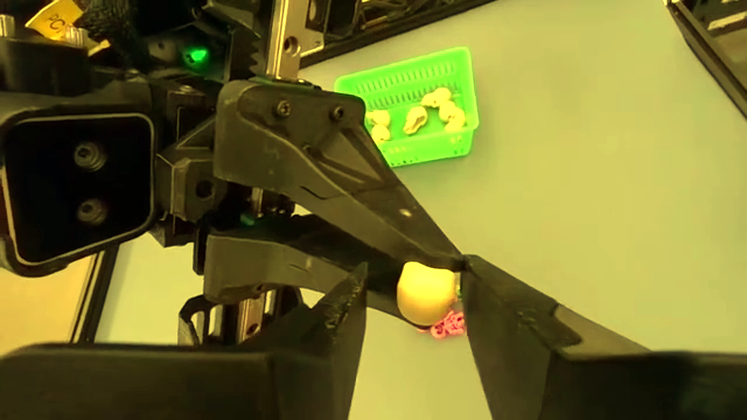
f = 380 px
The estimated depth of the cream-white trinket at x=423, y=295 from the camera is 0.10 meters.
